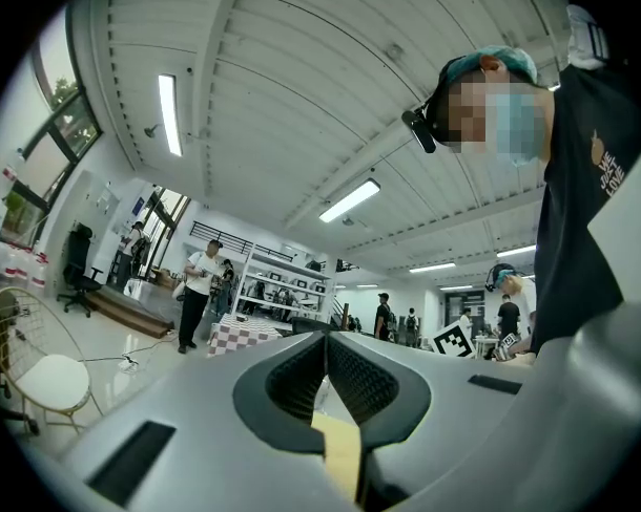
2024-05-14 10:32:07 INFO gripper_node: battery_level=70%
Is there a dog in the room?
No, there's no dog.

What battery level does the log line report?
70%

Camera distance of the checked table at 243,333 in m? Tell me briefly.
Depth: 1.34 meters.

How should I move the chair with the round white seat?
Lift it by its frame with both hands and keep its legs clear of the cable on the floor.

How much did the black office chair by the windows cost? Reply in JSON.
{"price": null, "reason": "The photo can't show what the chair cost."}

